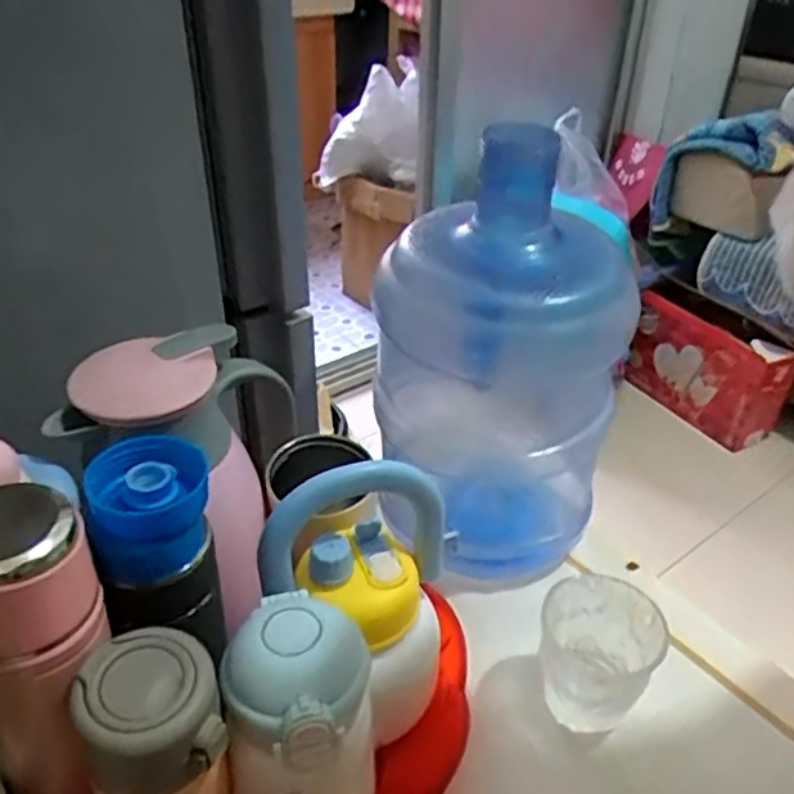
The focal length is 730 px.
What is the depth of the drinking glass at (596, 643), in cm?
51.0
